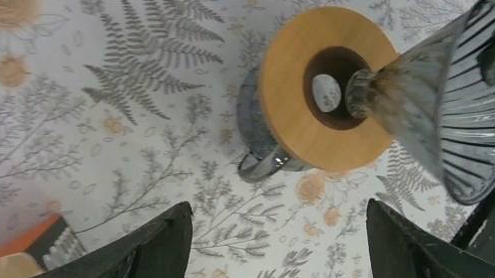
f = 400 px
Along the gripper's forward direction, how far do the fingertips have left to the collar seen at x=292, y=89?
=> 13.2 centimetres
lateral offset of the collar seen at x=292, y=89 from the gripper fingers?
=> Right: 0.9 centimetres
